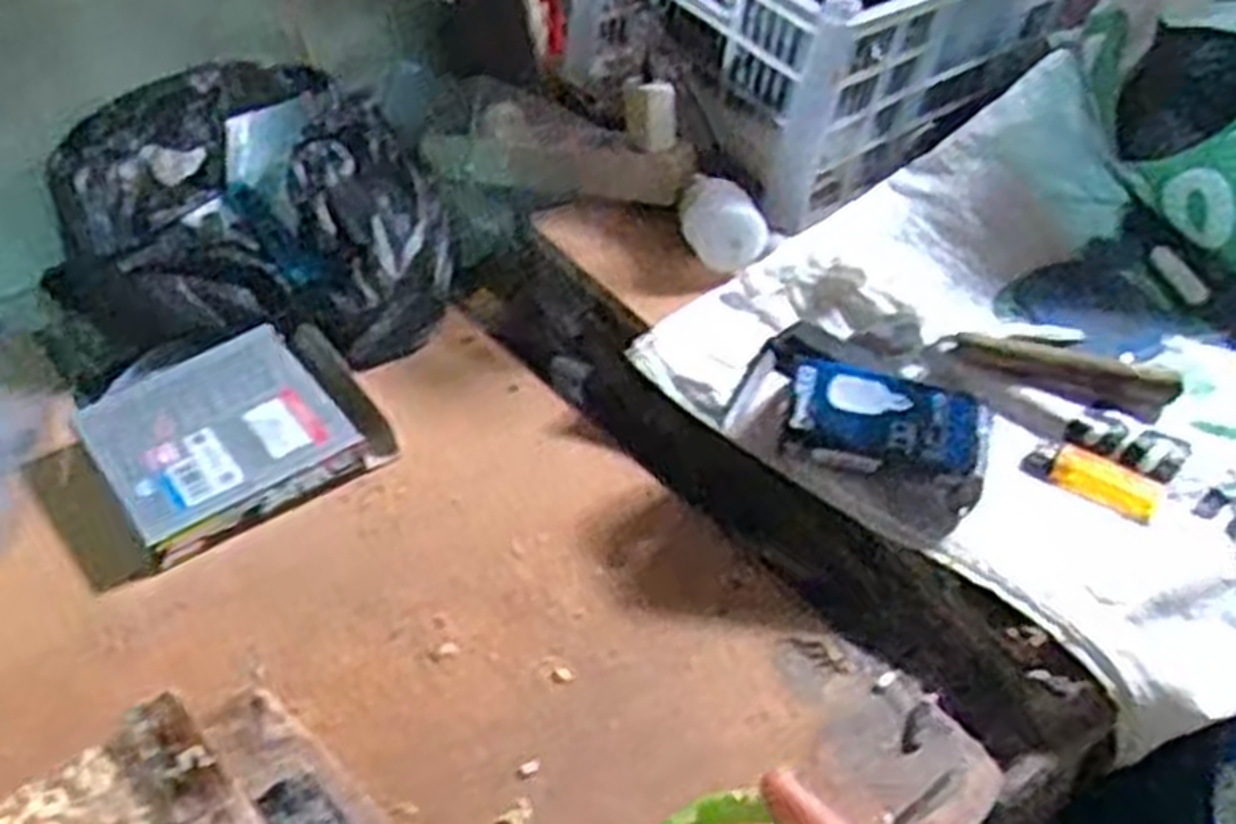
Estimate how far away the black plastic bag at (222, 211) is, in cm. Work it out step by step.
Edges: (44, 273), (455, 273)
True size ≈ 30.2 cm
Size in the image = 455 − 44 = 411 px
Focal length ≈ 1200 px
Distance from the camera = focal length × true size ÷ size in the image = 1200 × 30.2 ÷ 411 = 88.2 cm
